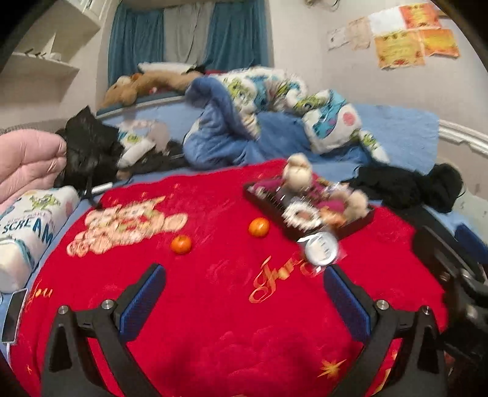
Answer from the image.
object width the small orange at column 260, row 226 - 3.9 cm.
range to the red blanket at column 226, row 331 - 19.0 cm.
depth at the small orange at column 260, row 226 - 36.7 cm.
